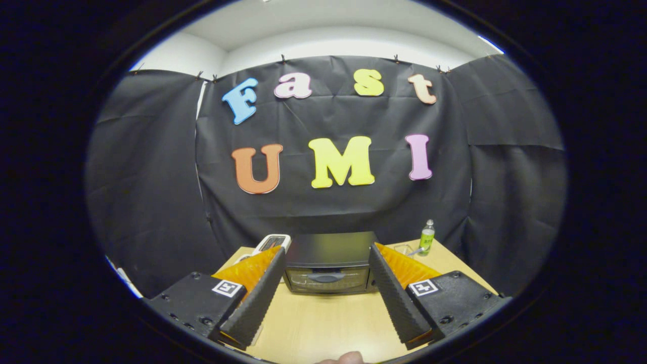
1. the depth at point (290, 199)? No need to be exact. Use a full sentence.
Seen from the camera, point (290, 199) lies at a depth of 892 millimeters.
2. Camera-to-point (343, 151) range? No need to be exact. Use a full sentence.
The z-distance from the camera to point (343, 151) is 895 millimeters.
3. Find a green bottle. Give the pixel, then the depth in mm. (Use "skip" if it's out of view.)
(427, 237), 578 millimeters
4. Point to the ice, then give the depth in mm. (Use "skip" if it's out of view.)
skip
